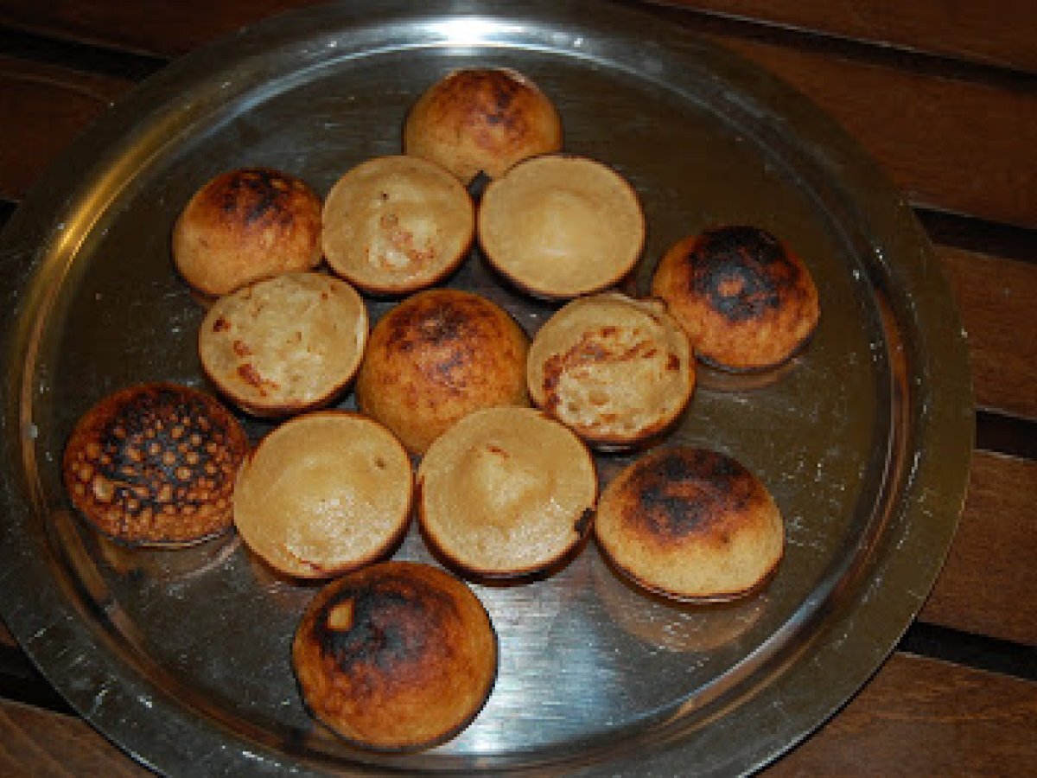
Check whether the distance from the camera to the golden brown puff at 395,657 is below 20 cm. no
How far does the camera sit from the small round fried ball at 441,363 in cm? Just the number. 47.2
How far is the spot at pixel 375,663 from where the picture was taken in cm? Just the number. 43.5
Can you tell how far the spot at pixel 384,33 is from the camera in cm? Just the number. 56.2
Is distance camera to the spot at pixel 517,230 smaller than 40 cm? no
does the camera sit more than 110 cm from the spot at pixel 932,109 no
